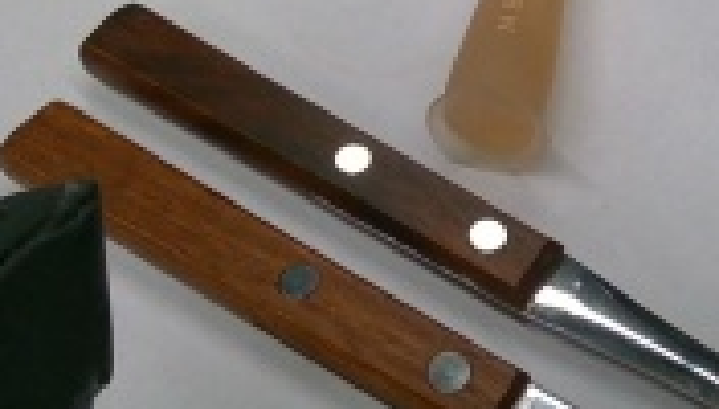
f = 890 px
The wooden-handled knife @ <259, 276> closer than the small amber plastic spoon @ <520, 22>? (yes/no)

Yes

